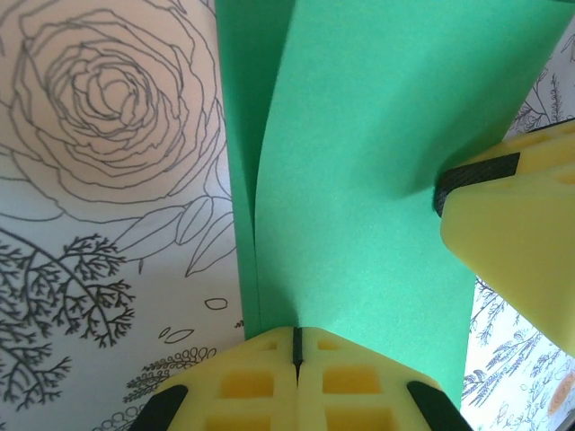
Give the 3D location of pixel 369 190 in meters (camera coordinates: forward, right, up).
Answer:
(0.093, 0.021, 0.007)

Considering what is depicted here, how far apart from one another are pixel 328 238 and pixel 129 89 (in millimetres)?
56

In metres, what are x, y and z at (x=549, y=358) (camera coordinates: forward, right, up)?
(0.228, 0.170, -0.094)

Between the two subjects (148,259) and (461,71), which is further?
(461,71)

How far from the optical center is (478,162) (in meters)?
0.104

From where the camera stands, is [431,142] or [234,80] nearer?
[234,80]

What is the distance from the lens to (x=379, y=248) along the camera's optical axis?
0.335ft

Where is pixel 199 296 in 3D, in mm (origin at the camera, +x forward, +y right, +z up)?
(76, -20, -17)

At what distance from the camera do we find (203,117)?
0.214 ft

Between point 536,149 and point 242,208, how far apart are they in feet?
0.278

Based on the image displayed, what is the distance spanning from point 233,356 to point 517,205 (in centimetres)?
6.8

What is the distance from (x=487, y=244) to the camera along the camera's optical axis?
8.0 centimetres

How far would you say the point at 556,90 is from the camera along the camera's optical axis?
0.432ft

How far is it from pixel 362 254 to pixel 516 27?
82 mm

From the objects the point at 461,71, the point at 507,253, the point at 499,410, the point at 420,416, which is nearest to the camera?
the point at 420,416

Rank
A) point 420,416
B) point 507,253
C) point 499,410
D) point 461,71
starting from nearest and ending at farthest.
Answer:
point 420,416
point 507,253
point 461,71
point 499,410

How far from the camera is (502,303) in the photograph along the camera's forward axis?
0.163 meters

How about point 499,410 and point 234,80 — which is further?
point 499,410

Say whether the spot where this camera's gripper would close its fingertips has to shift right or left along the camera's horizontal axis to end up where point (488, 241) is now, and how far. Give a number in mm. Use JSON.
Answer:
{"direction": "right", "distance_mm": 43}

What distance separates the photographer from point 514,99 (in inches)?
4.63

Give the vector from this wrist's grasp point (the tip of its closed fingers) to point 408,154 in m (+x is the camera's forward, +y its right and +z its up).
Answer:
(0.003, 0.031, 0.051)

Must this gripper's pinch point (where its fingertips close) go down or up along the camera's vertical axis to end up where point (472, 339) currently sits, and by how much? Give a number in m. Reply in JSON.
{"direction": "down", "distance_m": 0.021}

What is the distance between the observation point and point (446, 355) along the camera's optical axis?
14.6 centimetres

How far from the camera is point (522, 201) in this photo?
0.071m

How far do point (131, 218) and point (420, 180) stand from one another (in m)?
0.079

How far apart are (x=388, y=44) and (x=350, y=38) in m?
0.011

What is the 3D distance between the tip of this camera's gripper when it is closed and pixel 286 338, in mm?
13
